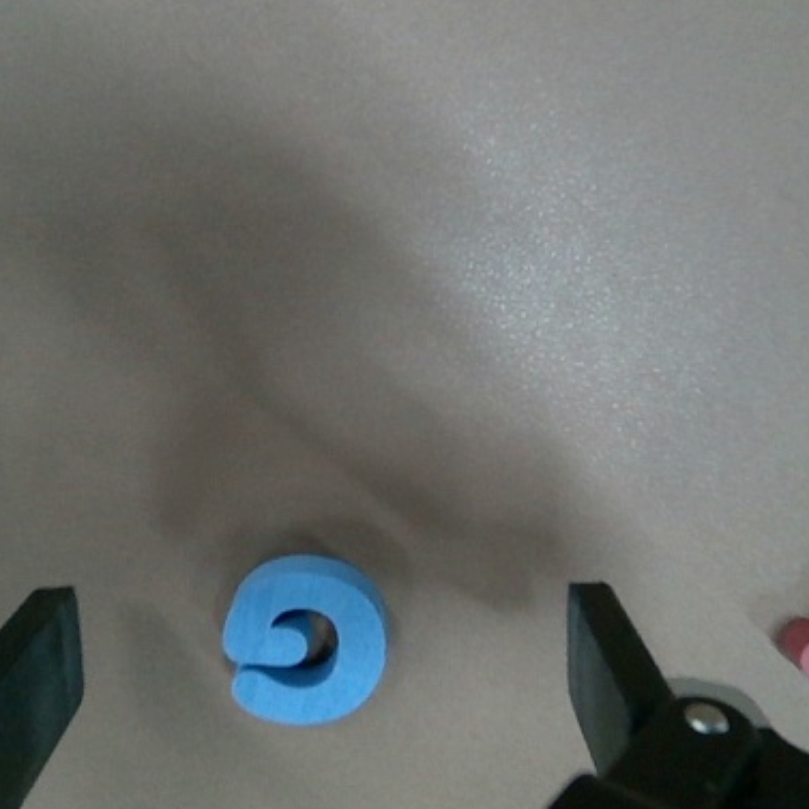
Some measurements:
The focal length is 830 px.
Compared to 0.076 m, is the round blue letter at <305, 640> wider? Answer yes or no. no
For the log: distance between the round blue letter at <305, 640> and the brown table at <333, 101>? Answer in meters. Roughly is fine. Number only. 0.10
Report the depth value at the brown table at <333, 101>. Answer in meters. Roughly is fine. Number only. 0.15
